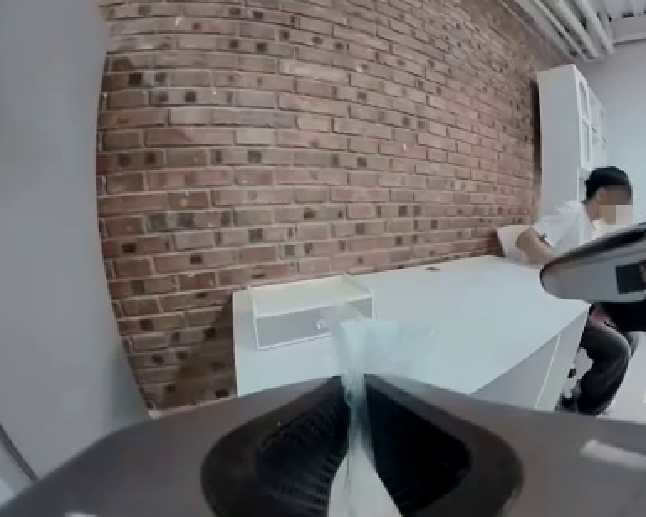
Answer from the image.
Camera-to-pixel <401, 121> range?

87.7 cm

Check whether pixel <311, 24> lies at a greater depth than pixel <170, 73>. Yes or no?

yes

Let me check the distance from pixel <512, 328> to pixel <408, 261>.

58.2 cm

